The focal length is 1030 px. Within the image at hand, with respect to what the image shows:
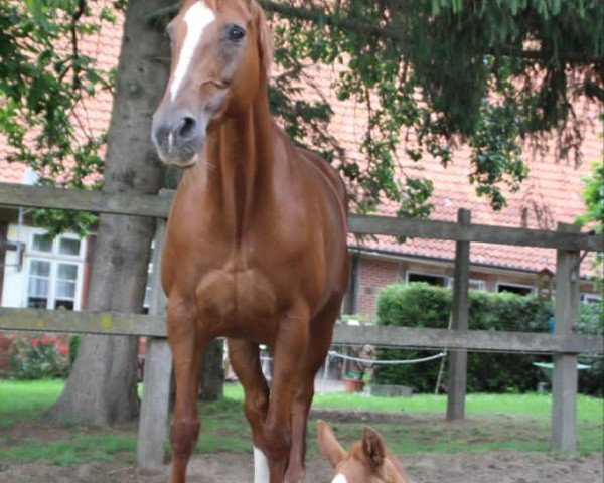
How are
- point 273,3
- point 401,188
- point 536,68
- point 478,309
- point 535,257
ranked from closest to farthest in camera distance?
point 273,3 → point 536,68 → point 401,188 → point 478,309 → point 535,257

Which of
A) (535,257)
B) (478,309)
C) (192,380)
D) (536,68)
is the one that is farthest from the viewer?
(535,257)

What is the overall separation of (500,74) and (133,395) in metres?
4.71

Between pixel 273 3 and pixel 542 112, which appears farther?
pixel 542 112

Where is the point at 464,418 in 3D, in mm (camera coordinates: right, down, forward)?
(1725, 1874, 10945)

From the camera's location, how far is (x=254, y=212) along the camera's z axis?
4785 millimetres

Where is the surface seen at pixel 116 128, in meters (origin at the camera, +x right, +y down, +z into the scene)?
(-1.57, -0.96, 8.71)

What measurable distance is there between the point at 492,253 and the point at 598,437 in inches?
542

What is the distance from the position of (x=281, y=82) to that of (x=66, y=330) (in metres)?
4.52

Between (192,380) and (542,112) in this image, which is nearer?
(192,380)

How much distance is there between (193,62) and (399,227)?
4390 mm

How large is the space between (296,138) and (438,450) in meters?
3.59

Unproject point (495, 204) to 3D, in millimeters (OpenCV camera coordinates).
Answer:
(2254, -427, 12000)

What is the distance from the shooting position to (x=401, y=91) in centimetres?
1029

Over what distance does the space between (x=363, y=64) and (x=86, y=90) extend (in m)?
2.83

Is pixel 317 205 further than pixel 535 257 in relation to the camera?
No

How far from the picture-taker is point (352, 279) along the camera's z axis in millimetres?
23641

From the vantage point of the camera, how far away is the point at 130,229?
8.44 meters

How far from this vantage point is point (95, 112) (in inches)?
731

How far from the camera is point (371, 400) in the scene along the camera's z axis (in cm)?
1545

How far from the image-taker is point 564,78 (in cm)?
938

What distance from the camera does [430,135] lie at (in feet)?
41.3

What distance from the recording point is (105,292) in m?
8.30
